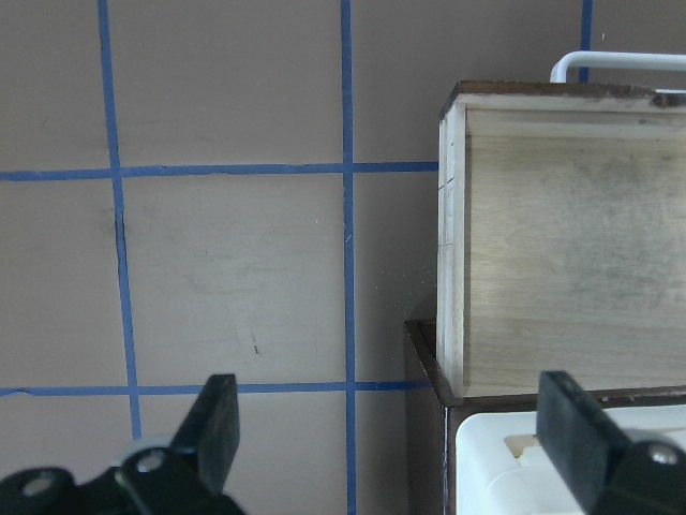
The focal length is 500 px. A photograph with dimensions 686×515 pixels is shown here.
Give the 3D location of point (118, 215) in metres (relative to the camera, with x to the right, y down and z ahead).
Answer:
(-0.241, -0.043, 0.519)

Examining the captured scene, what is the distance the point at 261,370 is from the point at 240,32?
0.348 meters

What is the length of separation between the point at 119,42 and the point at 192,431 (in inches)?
19.63

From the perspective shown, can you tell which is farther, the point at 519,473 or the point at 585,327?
the point at 585,327

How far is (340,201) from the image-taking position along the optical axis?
0.519 metres

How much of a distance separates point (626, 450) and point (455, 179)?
284mm

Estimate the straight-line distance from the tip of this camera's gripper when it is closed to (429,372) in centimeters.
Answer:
23.8

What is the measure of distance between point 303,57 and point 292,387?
0.345 meters

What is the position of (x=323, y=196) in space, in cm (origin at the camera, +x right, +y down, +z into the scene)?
(-2.9, -6.1, 51.8)

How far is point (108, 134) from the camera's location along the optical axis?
507 millimetres

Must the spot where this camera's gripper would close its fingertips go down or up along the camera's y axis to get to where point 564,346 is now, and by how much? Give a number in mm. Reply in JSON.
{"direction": "down", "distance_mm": 35}

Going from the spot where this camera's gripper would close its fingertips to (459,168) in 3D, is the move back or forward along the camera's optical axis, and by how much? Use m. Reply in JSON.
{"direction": "forward", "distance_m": 0.211}

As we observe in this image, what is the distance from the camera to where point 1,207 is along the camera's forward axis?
51.6cm

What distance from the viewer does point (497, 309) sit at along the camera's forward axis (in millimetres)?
410

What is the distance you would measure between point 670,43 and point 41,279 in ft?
2.268

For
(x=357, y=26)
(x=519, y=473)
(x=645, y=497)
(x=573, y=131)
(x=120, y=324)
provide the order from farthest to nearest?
(x=120, y=324)
(x=357, y=26)
(x=573, y=131)
(x=519, y=473)
(x=645, y=497)

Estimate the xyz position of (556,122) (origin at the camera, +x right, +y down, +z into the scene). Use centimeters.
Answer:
(16.0, -10.4, 38.9)

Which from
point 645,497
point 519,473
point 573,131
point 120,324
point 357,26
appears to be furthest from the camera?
point 120,324

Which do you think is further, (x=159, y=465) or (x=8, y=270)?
(x=8, y=270)

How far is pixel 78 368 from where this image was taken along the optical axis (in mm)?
541

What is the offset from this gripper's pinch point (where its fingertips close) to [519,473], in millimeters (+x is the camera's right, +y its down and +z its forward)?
(77, 76, 106)

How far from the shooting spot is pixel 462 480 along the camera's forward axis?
12.22 inches

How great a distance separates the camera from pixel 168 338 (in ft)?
1.762

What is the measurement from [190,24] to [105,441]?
45.2 cm

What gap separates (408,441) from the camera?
53.0 centimetres

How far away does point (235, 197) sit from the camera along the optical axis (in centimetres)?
51.7

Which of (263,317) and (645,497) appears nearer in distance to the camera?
(645,497)
